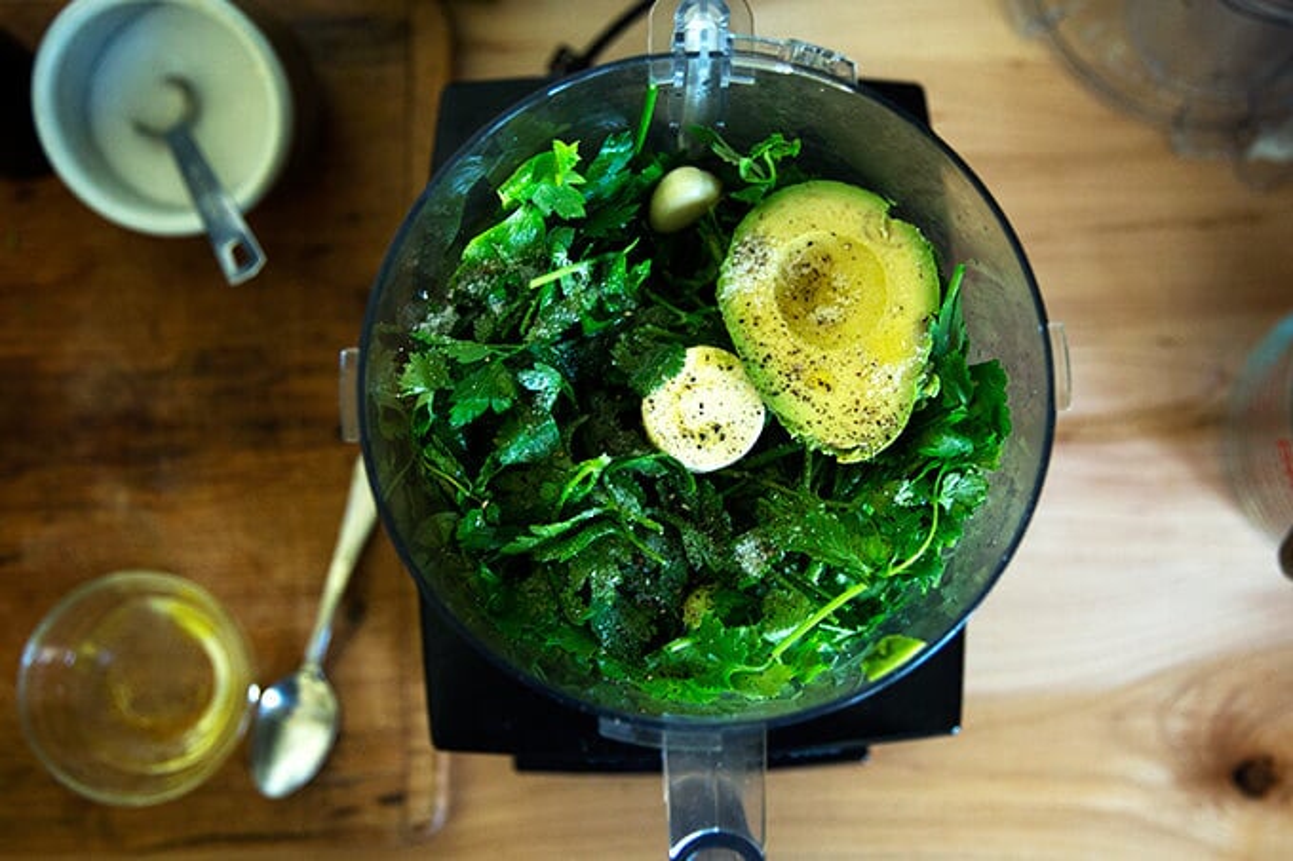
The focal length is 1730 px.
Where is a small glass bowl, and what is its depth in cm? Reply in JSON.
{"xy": [135, 688], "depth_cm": 67.5}
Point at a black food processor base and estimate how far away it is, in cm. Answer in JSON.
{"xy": [577, 734], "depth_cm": 59.9}
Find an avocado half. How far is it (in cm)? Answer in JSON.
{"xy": [831, 314], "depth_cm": 54.3}
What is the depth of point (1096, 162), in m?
0.675
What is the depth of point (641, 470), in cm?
54.8
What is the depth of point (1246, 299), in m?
0.678
